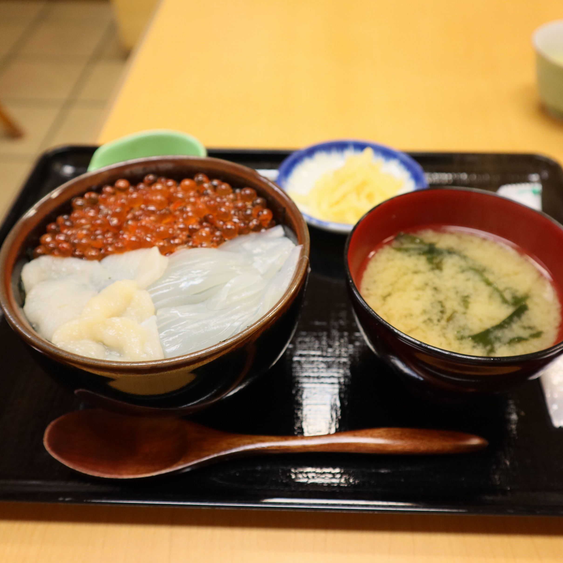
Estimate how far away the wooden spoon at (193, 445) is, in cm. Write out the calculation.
Opposite edges: (44, 443), (488, 443)
Physical size across the view ~ 20.6 cm
Size in pixels = 488 - 44 = 444 px
Focal length ~ 540 px
Depth = focal length * physical size / size in pixels = 540 * 20.6 / 444 = 25.1 cm
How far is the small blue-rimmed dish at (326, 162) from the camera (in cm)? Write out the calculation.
Opposite edges: (278, 184), (426, 184)
Physical size across the view ~ 11.0 cm
Size in pixels = 426 - 278 = 148 px
Depth = focal length * physical size / size in pixels = 540 * 11.0 / 148 = 40.1 cm
